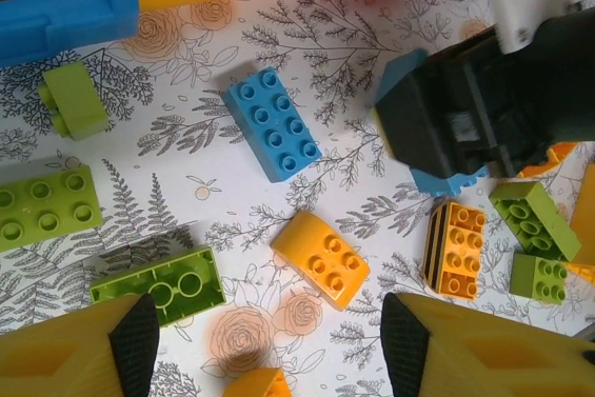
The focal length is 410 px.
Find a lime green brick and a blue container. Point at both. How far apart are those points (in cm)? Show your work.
Lime green brick: pixel (528, 210), depth ≈ 30.0 cm
Blue container: pixel (83, 3), depth ≈ 17.8 cm
Gap in the image plane ≈ 29.4 cm
Depth gap = 30.0 - 17.8 = 12.2 cm
Total distance = √(gap in the image plane² + depth gap²) = √(29.4² + 12.2²) = 31.8 cm
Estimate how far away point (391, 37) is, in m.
0.303
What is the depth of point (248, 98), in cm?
23.5
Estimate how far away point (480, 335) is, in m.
0.069
